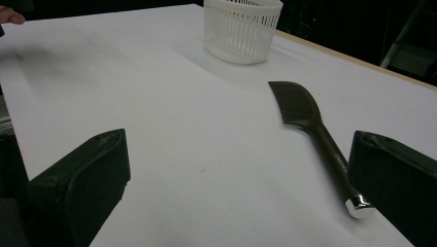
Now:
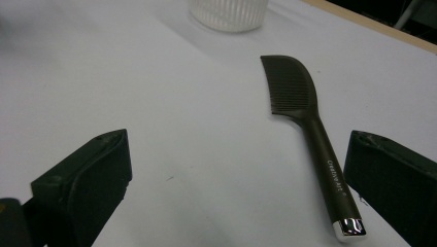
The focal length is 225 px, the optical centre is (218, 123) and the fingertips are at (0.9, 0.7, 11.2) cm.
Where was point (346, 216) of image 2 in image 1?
[356, 193]
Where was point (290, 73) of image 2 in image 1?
[295, 93]
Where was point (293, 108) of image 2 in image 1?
[300, 119]
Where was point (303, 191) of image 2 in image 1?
[316, 181]
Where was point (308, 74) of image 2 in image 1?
[310, 95]
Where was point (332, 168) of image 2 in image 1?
[339, 159]
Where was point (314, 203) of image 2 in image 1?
[327, 190]
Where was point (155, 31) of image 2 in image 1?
[176, 62]
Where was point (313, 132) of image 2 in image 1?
[320, 136]
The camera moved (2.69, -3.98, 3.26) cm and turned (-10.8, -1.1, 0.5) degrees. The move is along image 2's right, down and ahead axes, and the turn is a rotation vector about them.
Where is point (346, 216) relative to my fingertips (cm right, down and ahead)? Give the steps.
Same point in image 1: (356, 193)
Lens distortion: small
Corrected for the turn = (356, 193) rotated by (10.8, 1.1, -0.5) degrees = (357, 148)
Parallax in y = 148 - 216 = -68 px
Pixels from centre = 148 - 123 = 25 px
Depth = (focal length · move down - pixels from centre · move ahead) / parallax = (225 · (-3.98) - 25 · 3.26) / (-68) = (-895.5 - 81.5) / (-68) = -977 / (-68) = 14.4 cm
Right of the camera ≈ 8.3 cm
Down from the camera ≈ 6.1 cm
From the fingertips = (right, down, depth) - fingertips = (8.3, 6.1, 14.4) - (0.9, 0.7, 11.2) = (7.4, 5.4, 3.2) cm
Between the fingers? no
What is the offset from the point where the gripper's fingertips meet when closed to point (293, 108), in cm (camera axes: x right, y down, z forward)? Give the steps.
Same point in image 1: (300, 119)
Lens distortion: small
Corrected for the turn = (300, 119) rotated by (10.8, 1.1, -0.5) degrees = (307, 75)
Parallax in y = 75 - 108 = -33 px
Pixels from centre = 75 - 123 = -48 px
Depth = (focal length · move down - pixels from centre · move ahead) / parallax = (225 · (-3.98) - (-48) · 3.26) / (-33) = (-895.5 - (-156.48)) / (-33) = -739.02 / (-33) = 22.4 cm
Right of the camera = (x - centre x) · depth / focal length = (293 - 218) · 22.4 / 225 = 7.5 cm
Down from the camera = (y - centre y) · depth / focal length = (108 - 123) · 22.4 / 225 = -1.5 cm
From the fingertips = (right, down, depth) - fingertips = (7.5, -1.5, 22.4) - (0.9, 0.7, 11.2) = (6.6, -2.2, 11.2) cm
Between the fingers? no
